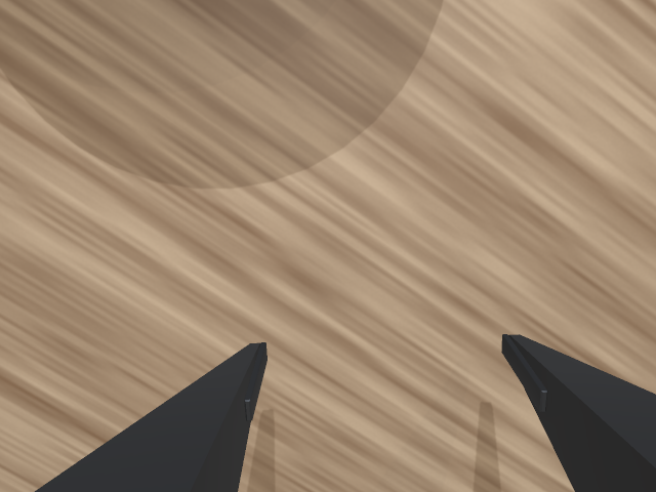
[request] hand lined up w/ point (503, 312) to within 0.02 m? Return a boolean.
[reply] false
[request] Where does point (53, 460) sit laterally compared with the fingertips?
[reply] Looks like 9.7 cm to the left.
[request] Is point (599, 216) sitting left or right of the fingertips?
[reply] Easy: right.
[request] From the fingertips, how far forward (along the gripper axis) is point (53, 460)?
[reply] About 1.4 cm.
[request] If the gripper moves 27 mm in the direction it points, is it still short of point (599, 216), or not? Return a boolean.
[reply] false
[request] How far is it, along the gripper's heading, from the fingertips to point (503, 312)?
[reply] Around 1.4 cm forward.
